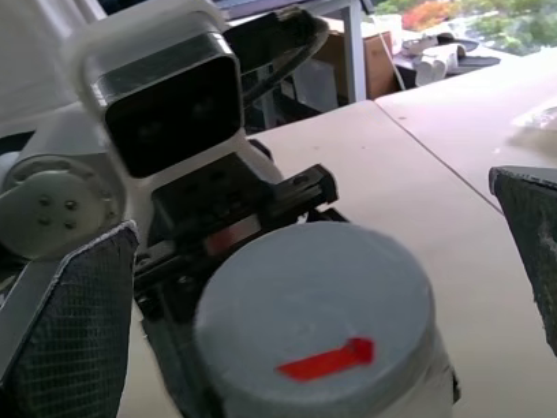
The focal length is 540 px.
| farther-by the point at (101, 209) vs the point at (288, 389) | 162 mm |
| depth reading for the lid at (313, 328) | 94 mm |
| shallower of the point at (44, 357) and the point at (418, 303) | the point at (44, 357) |
| the point at (277, 346) depth | 90 mm |
| the point at (355, 247) distance from lens | 109 mm |
| line length the lid at (313, 328) to the point at (44, 357) | 45 mm |
| estimated depth of the point at (385, 163) | 532 mm |
| the point at (101, 209) distance from the point at (355, 247) | 166 mm |
